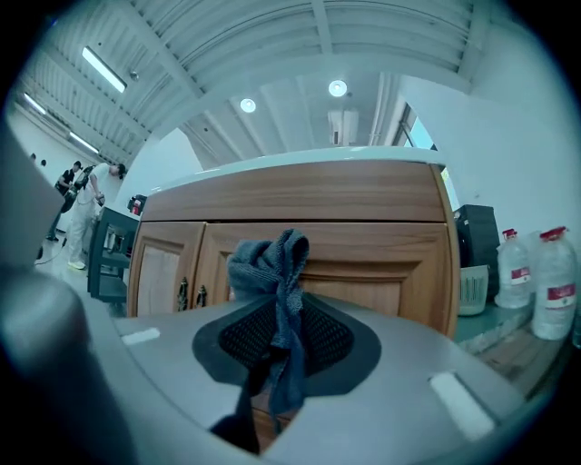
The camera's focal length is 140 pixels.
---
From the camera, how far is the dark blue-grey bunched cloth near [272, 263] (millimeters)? Around 104 millimetres
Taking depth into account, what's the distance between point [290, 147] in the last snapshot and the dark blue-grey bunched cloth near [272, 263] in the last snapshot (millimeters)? Around 7578 millimetres
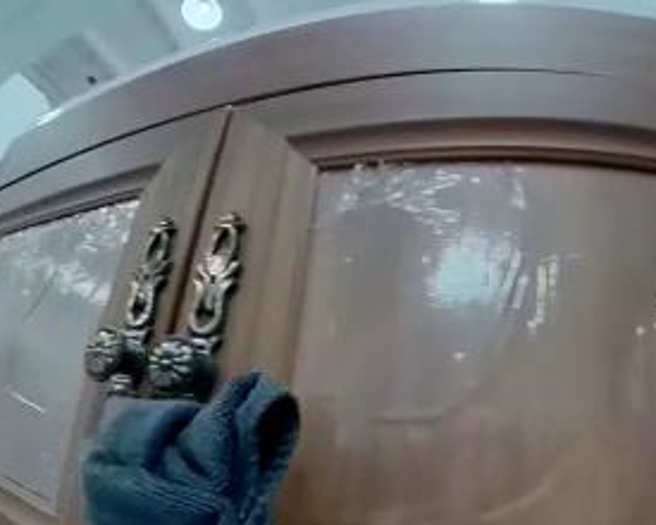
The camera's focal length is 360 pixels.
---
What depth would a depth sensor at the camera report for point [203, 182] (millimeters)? Around 186 millimetres
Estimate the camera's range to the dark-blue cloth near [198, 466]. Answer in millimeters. Around 84 millimetres
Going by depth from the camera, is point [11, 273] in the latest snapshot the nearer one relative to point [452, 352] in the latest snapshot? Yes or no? No
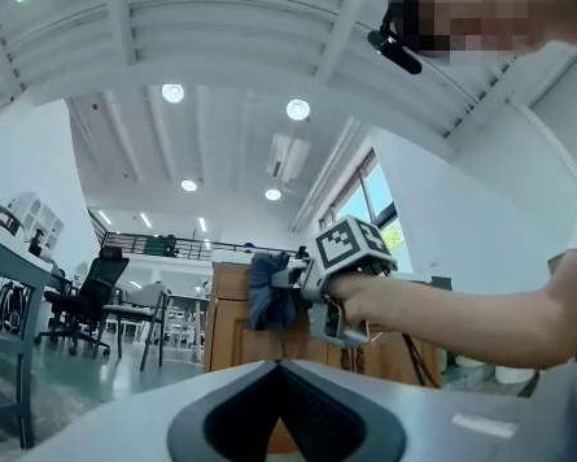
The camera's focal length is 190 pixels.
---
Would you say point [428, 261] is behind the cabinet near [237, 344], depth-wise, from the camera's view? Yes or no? Yes
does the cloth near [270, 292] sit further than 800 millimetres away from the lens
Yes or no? No
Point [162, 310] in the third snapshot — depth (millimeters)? Around 1382 millimetres
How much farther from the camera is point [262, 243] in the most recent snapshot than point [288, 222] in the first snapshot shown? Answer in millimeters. 7201 millimetres
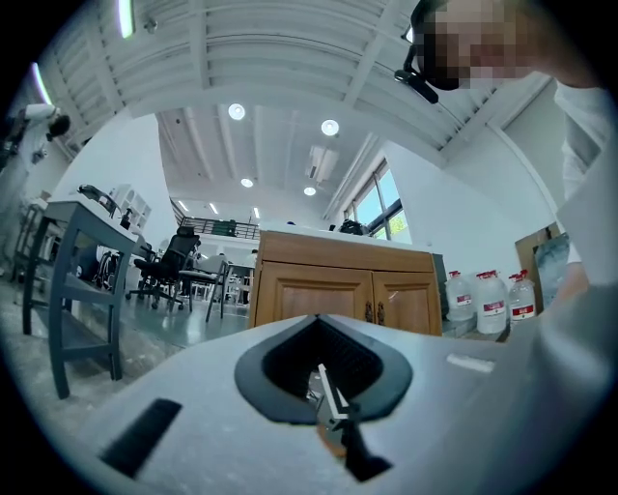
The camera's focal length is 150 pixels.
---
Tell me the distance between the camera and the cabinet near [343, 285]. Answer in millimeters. Around 333 millimetres
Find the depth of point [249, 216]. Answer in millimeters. Around 7188 millimetres
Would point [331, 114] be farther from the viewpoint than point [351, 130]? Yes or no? No
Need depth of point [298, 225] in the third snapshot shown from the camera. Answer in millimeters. Around 7726 millimetres
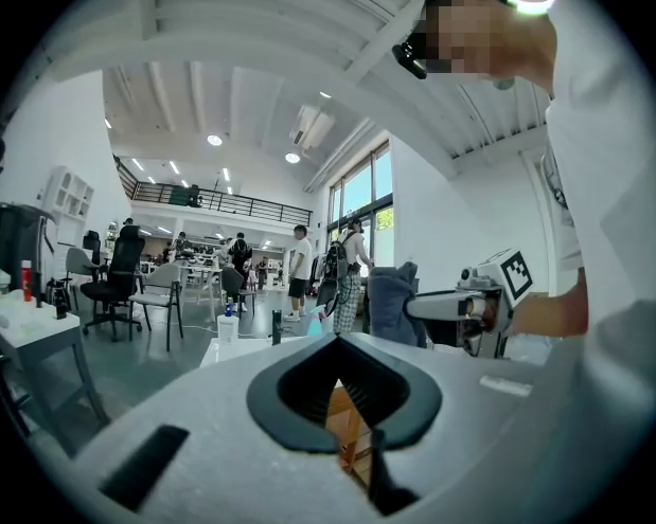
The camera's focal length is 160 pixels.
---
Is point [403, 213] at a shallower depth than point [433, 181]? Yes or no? No
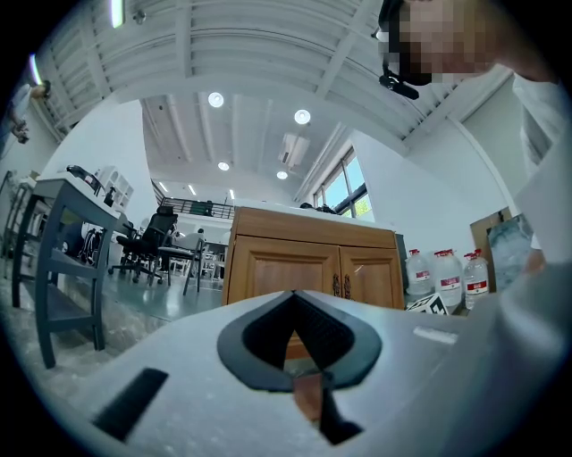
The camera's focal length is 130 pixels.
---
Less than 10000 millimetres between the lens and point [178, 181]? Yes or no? Yes
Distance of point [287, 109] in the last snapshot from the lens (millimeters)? Around 4047 millimetres
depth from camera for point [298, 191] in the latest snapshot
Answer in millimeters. Around 7148 millimetres
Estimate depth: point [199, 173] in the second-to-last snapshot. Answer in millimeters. Around 4906 millimetres
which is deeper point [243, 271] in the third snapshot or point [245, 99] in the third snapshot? Point [245, 99] in the third snapshot
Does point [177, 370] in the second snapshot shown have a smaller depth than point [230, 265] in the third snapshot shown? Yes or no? Yes
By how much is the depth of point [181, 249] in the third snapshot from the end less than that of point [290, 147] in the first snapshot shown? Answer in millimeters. 4888 millimetres
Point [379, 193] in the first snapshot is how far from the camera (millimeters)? Around 121 millimetres
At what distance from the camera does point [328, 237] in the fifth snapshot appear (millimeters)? Around 6064 millimetres
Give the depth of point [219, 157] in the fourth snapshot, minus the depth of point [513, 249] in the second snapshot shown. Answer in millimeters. 5529 millimetres
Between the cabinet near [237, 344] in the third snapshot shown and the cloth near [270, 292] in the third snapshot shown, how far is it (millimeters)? Around 112 millimetres
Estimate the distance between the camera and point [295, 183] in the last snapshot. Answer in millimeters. Around 7650 millimetres
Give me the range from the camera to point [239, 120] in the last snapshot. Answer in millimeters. Around 4558 millimetres
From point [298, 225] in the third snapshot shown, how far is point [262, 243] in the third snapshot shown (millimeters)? Around 1597 millimetres
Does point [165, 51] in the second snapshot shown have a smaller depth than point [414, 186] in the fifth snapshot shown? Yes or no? No
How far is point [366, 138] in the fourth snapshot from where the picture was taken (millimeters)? Around 3822 millimetres
